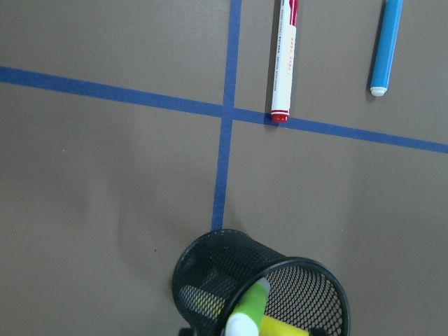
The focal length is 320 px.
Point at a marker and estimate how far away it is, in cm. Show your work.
Pixel: (278, 89)
Opposite edges: (276, 60), (292, 61)
Apparent size = √((292 − 276)² + (61 − 60)²) = 16 px
Physical size ≈ 1.4 cm
Distance = focal length × physical size / apparent size = 320 × 1.4 / 16 = 28.0 cm
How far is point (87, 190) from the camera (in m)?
0.23
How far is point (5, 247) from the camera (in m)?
0.21
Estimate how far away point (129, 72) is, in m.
0.23
